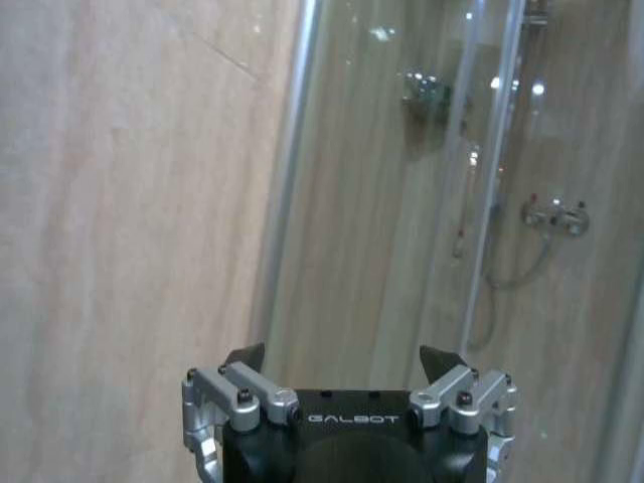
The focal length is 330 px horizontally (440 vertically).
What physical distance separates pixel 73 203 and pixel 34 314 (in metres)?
0.127

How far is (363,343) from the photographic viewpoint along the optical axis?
672 millimetres

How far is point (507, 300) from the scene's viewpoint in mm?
1248

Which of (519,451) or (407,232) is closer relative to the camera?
(407,232)

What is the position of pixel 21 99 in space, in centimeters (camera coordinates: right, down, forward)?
(-39.1, -13.9, 41.8)

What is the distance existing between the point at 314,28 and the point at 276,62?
0.372 feet

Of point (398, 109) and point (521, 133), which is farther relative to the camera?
point (521, 133)

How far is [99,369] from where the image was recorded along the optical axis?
53.6 cm

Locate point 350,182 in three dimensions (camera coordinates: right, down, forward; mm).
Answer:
(53, -100, 712)

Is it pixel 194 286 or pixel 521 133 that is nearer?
pixel 194 286

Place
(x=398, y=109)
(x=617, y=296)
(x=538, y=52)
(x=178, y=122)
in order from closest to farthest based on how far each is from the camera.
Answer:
(x=178, y=122) < (x=398, y=109) < (x=617, y=296) < (x=538, y=52)

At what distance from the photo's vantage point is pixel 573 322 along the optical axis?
113.3 cm

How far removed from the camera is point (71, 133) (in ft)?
1.507

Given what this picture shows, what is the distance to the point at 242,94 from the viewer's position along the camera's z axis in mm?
677

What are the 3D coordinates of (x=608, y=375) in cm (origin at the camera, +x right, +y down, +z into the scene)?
(92.6, 32.6, 106.3)

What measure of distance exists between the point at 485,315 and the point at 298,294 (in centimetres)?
87.5

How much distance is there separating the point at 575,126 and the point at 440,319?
0.986 meters

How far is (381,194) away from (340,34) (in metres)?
0.302

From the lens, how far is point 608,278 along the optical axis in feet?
3.579

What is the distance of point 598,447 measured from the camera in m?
1.055

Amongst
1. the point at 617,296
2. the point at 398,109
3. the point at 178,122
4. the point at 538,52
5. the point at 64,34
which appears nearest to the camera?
the point at 64,34

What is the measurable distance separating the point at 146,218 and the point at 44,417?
267 mm

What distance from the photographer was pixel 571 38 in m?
1.189
